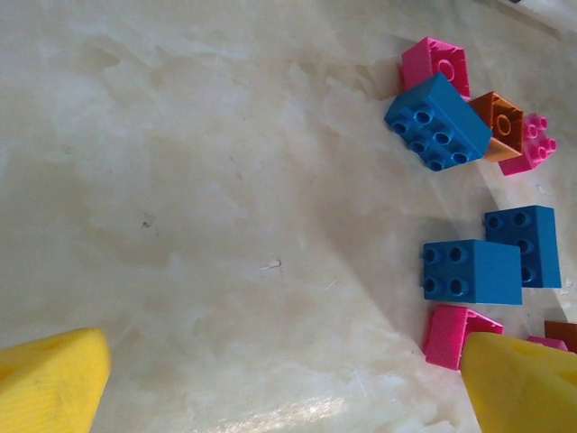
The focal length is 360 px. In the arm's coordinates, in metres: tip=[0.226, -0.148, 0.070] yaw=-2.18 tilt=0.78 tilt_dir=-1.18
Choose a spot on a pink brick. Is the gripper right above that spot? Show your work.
Pink brick: at (431, 56)
Spot straight below the gripper: (216, 325)
Error right in the picture ≈ 0.114 m
Error up in the picture ≈ 0.148 m
Picture right, in the arm's axes = (cos(yaw), sin(yaw)) = (cos(-2.18), sin(-2.18)) = (-0.572, -0.820)
Picture up, in the arm's axes = (-sin(yaw), cos(yaw)) = (0.820, -0.572)
Move = error right × picture right + error up × picture up = 0.114 × (-0.572, -0.820) + 0.148 × (0.820, -0.572) = (0.056, -0.178) m
Target = tip + move = (0.226, -0.148) + (0.056, -0.178) = (0.282, -0.326) m
Distance to move = √(0.056² + (-0.178)²) = 0.187 m
Lined up (within 0.02 m)? 0.187 ≥ 0.02, so no
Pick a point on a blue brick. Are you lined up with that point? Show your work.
Blue brick: at (473, 271)
Spot straight below the gripper: (216, 325)
Error right in the picture ≈ 0.117 m
Error up in the picture ≈ 0.024 m
Picture right, in the arm's axes = (cos(yaw), sin(yaw)) = (cos(-2.18), sin(-2.18)) = (-0.572, -0.820)
Picture up, in the arm's axes = (-sin(yaw), cos(yaw)) = (0.820, -0.572)
Move = error right × picture right + error up × picture up = 0.117 × (-0.572, -0.820) + 0.024 × (0.820, -0.572) = (-0.047, -0.110) m
Target = tip + move = (0.226, -0.148) + (-0.047, -0.110) = (0.179, -0.258) m
Distance to move = √((-0.047)² + (-0.110)²) = 0.120 m
Lined up (within 0.02 m)? 0.120 ≥ 0.02, so no
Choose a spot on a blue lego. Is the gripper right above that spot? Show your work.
Blue lego: at (431, 117)
Spot straight below the gripper: (216, 325)
Error right in the picture ≈ 0.097 m
Error up in the picture ≈ 0.101 m
Picture right, in the arm's axes = (cos(yaw), sin(yaw)) = (cos(-2.18), sin(-2.18)) = (-0.572, -0.820)
Picture up, in the arm's axes = (-sin(yaw), cos(yaw)) = (0.820, -0.572)
Move = error right × picture right + error up × picture up = 0.097 × (-0.572, -0.820) + 0.101 × (0.820, -0.572) = (0.027, -0.137) m
Target = tip + move = (0.226, -0.148) + (0.027, -0.137) = (0.253, -0.285) m
Distance to move = √(0.027² + (-0.137)²) = 0.140 m
Lined up (within 0.02 m)? 0.140 ≥ 0.02, so no
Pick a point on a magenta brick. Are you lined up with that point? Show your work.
Magenta brick: at (539, 146)
Spot straight below the gripper: (216, 325)
Error right in the picture ≈ 0.208 m
Error up in the picture ≈ 0.109 m
Picture right, in the arm's axes = (cos(yaw), sin(yaw)) = (cos(-2.18), sin(-2.18)) = (-0.572, -0.820)
Picture up, in the arm's axes = (-sin(yaw), cos(yaw)) = (0.820, -0.572)
Move = error right × picture right + error up × picture up = 0.208 × (-0.572, -0.820) + 0.109 × (0.820, -0.572) = (-0.030, -0.233) m
Target = tip + move = (0.226, -0.148) + (-0.030, -0.233) = (0.196, -0.381) m
Distance to move = √((-0.030)² + (-0.233)²) = 0.235 m
Lined up (within 0.02 m)? 0.235 ≥ 0.02, so no
